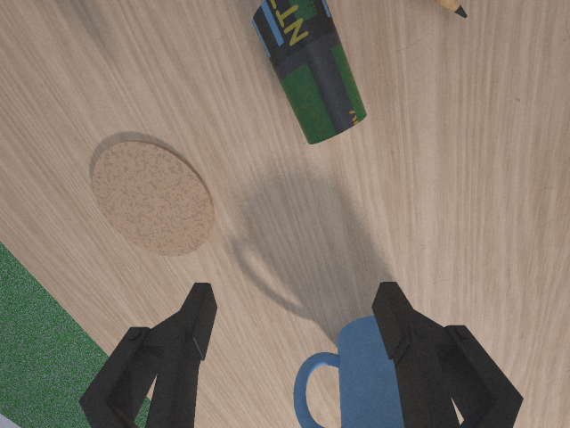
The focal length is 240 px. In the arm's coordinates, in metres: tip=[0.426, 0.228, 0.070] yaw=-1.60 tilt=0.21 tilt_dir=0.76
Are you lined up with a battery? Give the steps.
Battery: pixel (310, 66)
Where the gripper would land: (305, 222)
Gap right in the picture ≈ 0.001 m
Gap up in the picture ≈ 0.095 m
Picture right, in the arm's axes = (cos(yaw), sin(yaw)) = (cos(-1.60), sin(-1.60)) = (-0.029, -1.000)
Picture up, in the arm's axes = (-sin(yaw), cos(yaw)) = (1.000, -0.029)
Move = gap right × picture right + gap up × picture up = 0.001 × (-0.029, -1.000) + 0.095 × (1.000, -0.029) = (0.095, -0.004) m
New position = tip + move = (0.426, 0.228) + (0.095, -0.004) = (0.521, 0.224) m
Length of the move = √(0.095² + (-0.004)²) = 0.095 m
Lined up (within 0.02 m)? 0.095 ≥ 0.02, so no
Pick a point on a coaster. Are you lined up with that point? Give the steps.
Coaster: pixel (153, 198)
Where the gripper would land: (305, 222)
Gap right in the picture ≈ -0.115 m
Gap up in the picture ≈ 0.014 m
Picture right, in the arm's axes = (cos(yaw), sin(yaw)) = (cos(-1.60), sin(-1.60)) = (-0.029, -1.000)
Picture up, in the arm's axes = (-sin(yaw), cos(yaw)) = (1.000, -0.029)
Move = gap right × picture right + gap up × picture up = -0.115 × (-0.029, -1.000) + 0.014 × (1.000, -0.029) = (0.017, 0.115) m
New position = tip + move = (0.426, 0.228) + (0.017, 0.115) = (0.443, 0.343) m
Length of the move = √(0.017² + 0.115²) = 0.116 m
Lined up (within 0.02 m)? 0.116 ≥ 0.02, so no
